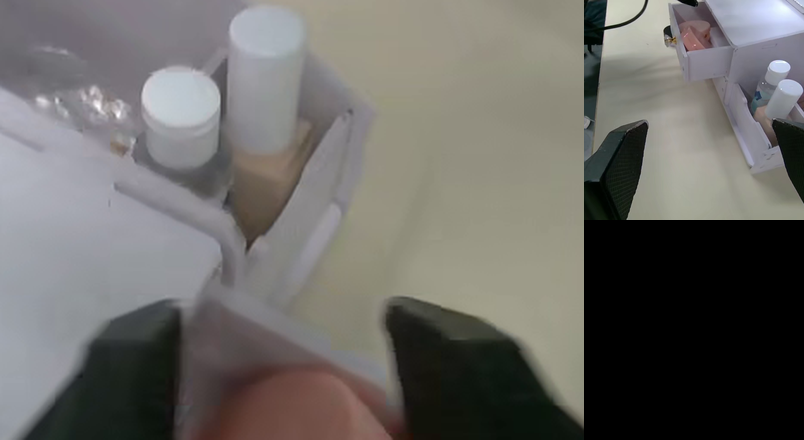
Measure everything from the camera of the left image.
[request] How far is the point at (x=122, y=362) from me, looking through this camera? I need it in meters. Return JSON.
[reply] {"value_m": 0.073}
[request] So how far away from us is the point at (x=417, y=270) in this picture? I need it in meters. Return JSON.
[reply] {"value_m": 0.315}
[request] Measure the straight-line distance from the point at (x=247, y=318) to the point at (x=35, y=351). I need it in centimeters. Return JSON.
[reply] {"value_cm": 4.8}
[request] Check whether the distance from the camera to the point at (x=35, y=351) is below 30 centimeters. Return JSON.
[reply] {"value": true}
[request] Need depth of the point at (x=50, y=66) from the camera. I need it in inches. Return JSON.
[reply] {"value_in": 12.1}
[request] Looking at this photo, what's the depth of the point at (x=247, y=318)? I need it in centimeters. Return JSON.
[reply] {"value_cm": 15.8}
